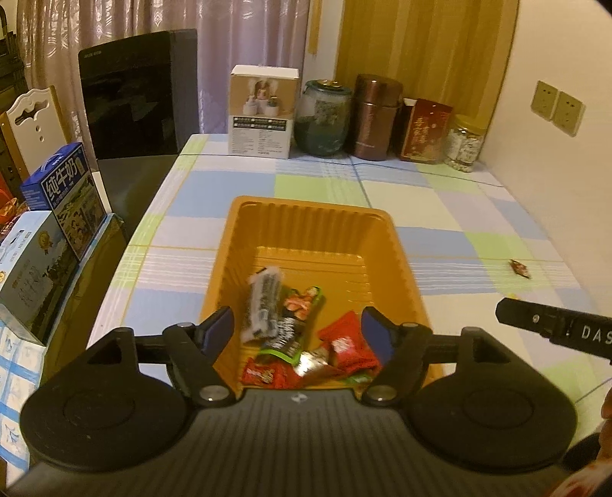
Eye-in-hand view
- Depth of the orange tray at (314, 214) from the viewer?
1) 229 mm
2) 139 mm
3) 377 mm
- 3
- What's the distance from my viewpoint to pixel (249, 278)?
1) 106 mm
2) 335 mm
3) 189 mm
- 2
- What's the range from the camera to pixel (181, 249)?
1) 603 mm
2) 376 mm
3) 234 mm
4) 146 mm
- 2
